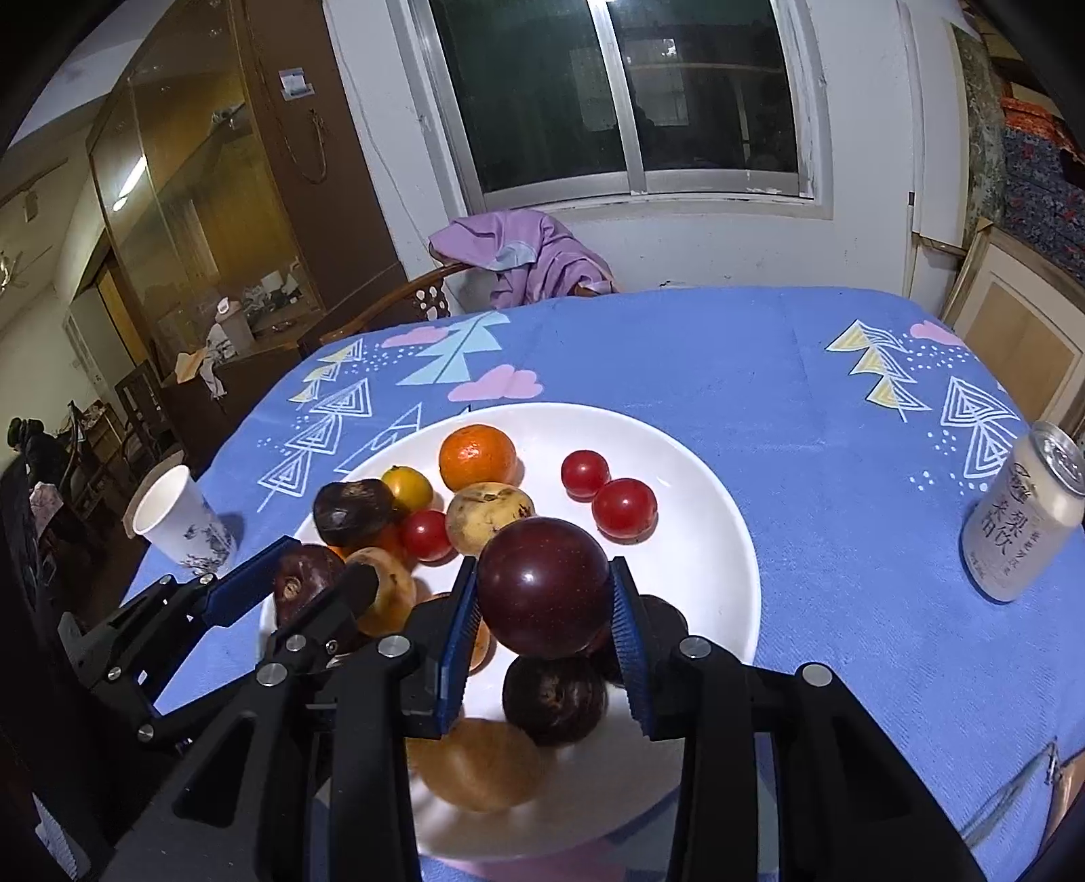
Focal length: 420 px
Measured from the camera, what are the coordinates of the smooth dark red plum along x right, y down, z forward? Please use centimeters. (0.0, 3.0, 9.8)
